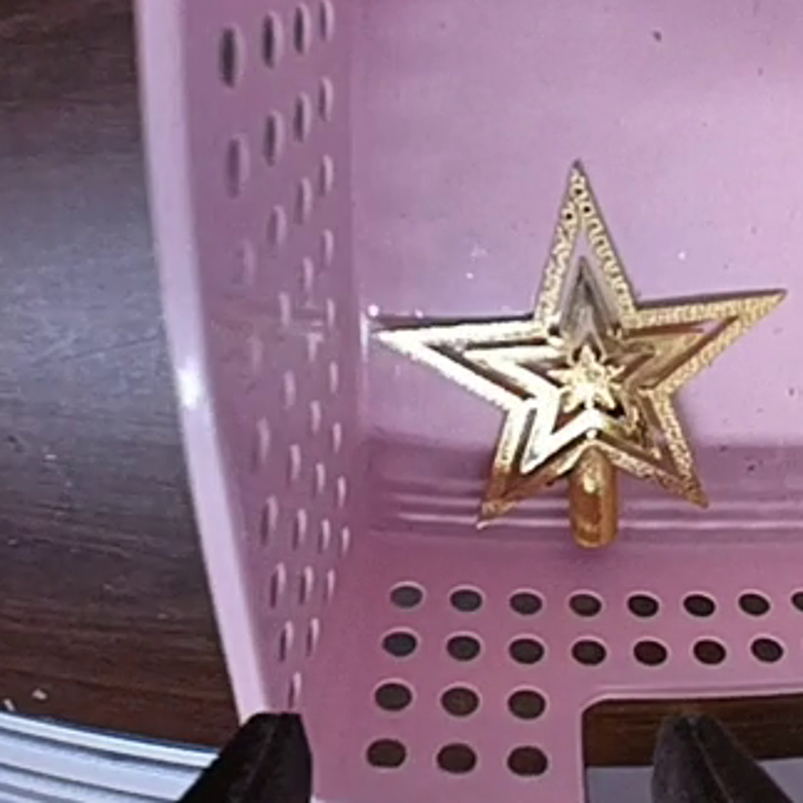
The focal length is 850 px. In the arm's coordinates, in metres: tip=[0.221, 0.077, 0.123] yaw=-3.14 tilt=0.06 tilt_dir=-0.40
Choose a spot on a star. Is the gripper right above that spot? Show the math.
Star: pixel (585, 376)
Going straight down, the gripper lands at: (502, 364)
Offset right in the image ≈ 0.019 m
Offset up in the image ≈ -0.003 m
Image right, in the arm's axes = (cos(yaw), sin(yaw)) = (cos(-3.14), sin(-3.14)) = (-1.000, -0.002)
Image up, in the arm's axes = (-sin(yaw), cos(yaw)) = (0.002, -1.000)
Move = offset right × image right + offset up × image up = 0.019 × (-1.000, -0.002) + (-0.003) × (0.002, -1.000) = (-0.019, 0.003) m
Target = tip + move = (0.221, 0.077) + (-0.019, 0.003) = (0.202, 0.080) m
Length of the move = √((-0.019)² + 0.003²) = 0.019 m
Lined up (within 0.02 m)? 0.019 < 0.02, so yes
